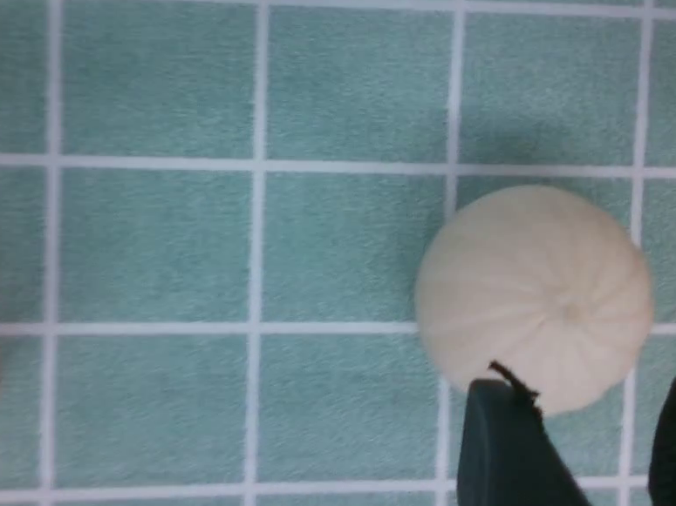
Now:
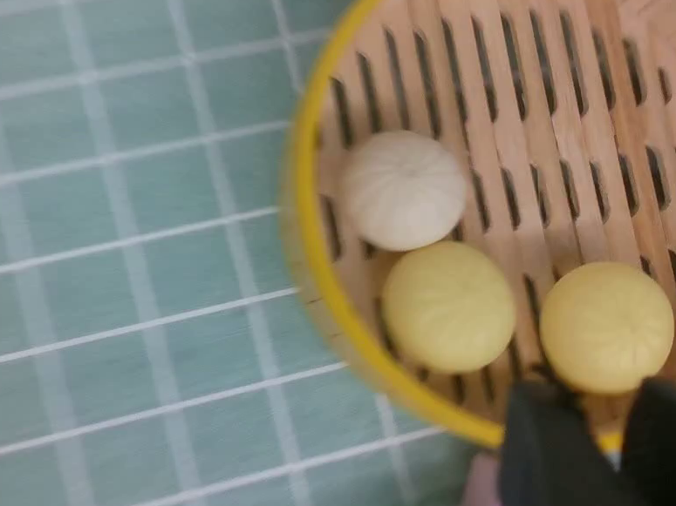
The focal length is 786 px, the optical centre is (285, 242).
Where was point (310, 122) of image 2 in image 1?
out of view
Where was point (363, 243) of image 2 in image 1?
out of view
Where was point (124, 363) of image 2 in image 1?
[396, 375]
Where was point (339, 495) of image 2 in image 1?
out of view
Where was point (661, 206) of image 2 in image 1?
out of view
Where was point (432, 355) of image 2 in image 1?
out of view
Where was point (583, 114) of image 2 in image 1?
out of view
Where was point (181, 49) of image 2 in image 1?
out of view
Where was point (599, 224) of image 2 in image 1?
out of view
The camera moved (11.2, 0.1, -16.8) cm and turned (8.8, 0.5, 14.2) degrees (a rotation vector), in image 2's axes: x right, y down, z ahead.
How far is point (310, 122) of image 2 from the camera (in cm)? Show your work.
Same point in image 1: out of view, so can't triangulate
Depth ≈ 30.8 cm
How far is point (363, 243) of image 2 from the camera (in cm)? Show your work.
Same point in image 1: out of view, so can't triangulate
Depth ≈ 34.4 cm
